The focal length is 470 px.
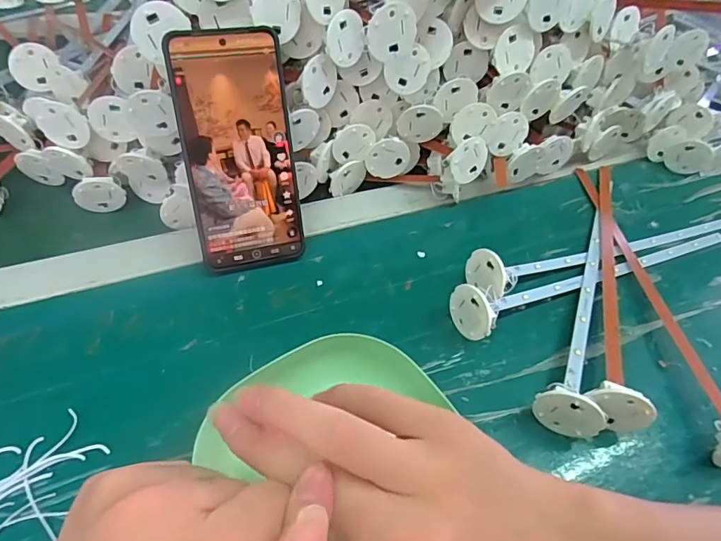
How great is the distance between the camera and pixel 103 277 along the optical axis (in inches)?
13.18

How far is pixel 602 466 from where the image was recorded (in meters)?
0.304

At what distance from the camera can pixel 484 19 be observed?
387 millimetres

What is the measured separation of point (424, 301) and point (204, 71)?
22.5 cm

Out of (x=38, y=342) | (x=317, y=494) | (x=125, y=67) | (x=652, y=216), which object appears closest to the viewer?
(x=317, y=494)

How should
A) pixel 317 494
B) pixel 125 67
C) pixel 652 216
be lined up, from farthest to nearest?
1. pixel 652 216
2. pixel 125 67
3. pixel 317 494

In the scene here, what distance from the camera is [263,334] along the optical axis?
32.5 cm

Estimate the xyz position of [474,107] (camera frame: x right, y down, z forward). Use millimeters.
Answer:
(93, -135, 397)

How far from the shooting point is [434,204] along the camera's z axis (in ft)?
1.430

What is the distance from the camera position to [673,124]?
503mm

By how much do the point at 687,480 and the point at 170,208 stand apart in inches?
15.83

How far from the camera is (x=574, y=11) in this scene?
0.403 m

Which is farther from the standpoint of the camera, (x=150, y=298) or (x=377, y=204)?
(x=377, y=204)

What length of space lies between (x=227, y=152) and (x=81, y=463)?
0.213 metres

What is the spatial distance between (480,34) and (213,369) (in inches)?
13.39

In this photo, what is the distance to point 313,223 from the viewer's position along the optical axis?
0.398 metres

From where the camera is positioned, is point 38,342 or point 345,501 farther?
point 38,342

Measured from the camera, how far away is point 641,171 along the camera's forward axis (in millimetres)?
512

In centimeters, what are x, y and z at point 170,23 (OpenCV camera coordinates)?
(-12.5, -16.2, 30.2)

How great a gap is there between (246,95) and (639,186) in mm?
395

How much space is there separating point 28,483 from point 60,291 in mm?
135

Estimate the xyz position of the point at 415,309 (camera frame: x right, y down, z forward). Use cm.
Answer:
(4.0, 2.9, 35.9)
